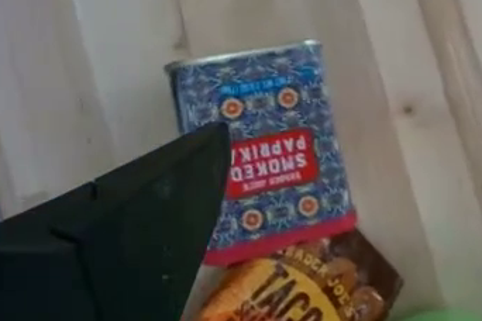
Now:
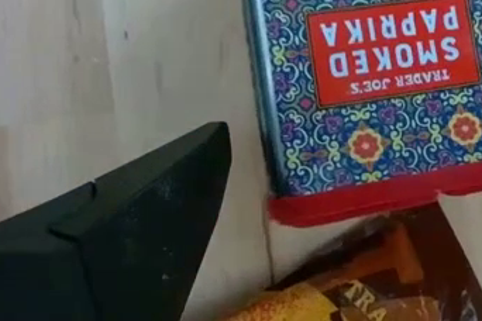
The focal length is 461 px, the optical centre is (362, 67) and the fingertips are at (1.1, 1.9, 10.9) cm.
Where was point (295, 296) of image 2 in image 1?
[251, 267]
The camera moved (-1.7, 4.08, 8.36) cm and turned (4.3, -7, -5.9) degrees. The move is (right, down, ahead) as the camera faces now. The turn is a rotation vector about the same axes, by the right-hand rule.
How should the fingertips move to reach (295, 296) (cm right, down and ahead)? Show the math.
Same point in image 1: (251, 267)
Lens distortion: small, but the point shifts too little to triangulate reliably
Depth by eye ≈ 12.5 cm
Right of the camera = (x - centre x) * depth / focal length = (295 - 362) * 12.5 / 461 = -1.8 cm
Down from the camera = (y - centre y) * depth / focal length = (296 - 67) * 12.5 / 461 = 6.2 cm
Offset = (right, down, depth) - fingertips = (-1.8, 6.2, 12.5) - (1.1, 1.9, 10.9) = (-2.9, 4.3, 1.6) cm
Between the fingers? no
